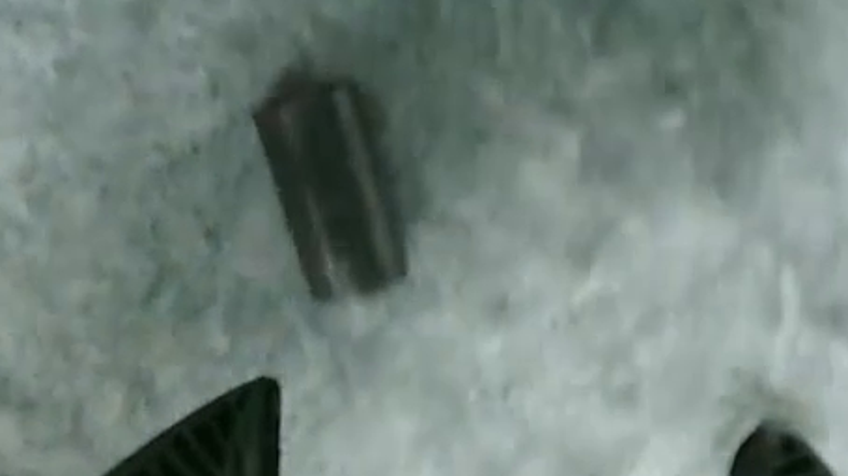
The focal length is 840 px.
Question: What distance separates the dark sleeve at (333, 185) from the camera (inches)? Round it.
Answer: 6 inches.

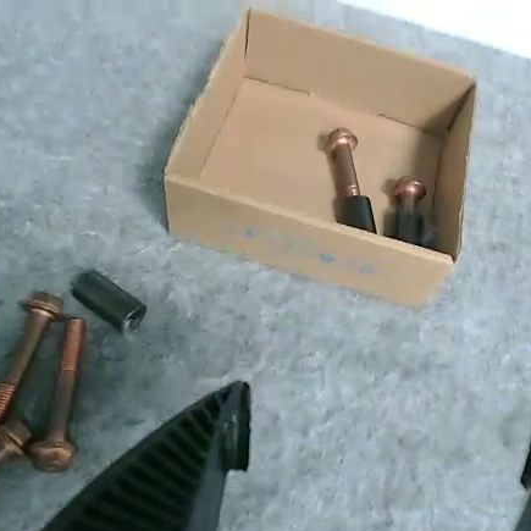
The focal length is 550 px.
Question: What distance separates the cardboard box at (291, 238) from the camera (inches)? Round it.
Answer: 11 inches.

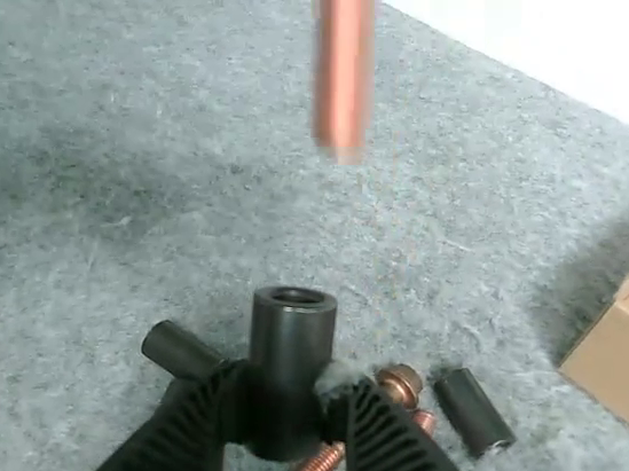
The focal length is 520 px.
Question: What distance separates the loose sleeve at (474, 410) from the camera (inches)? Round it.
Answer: 8 inches.

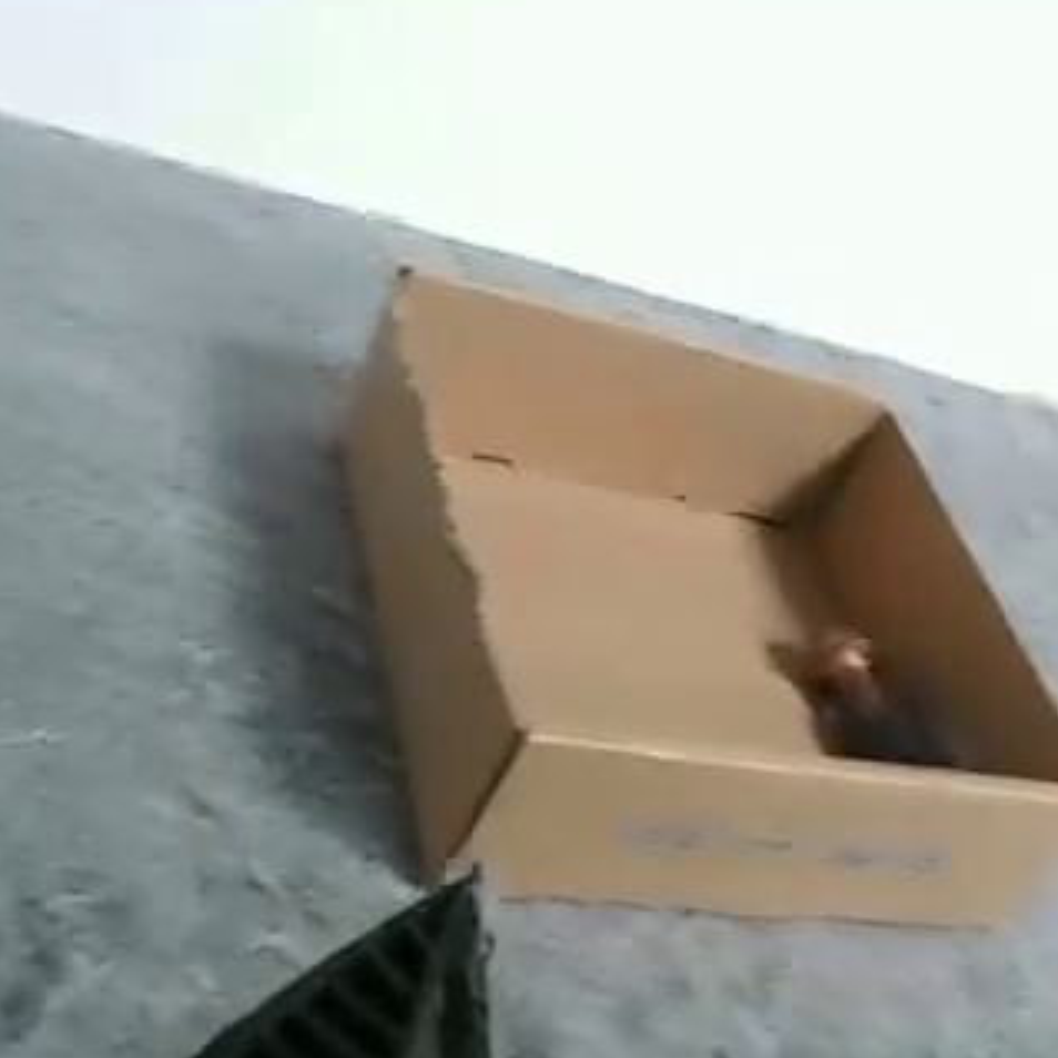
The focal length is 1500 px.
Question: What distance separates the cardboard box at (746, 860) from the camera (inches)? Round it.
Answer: 13 inches.

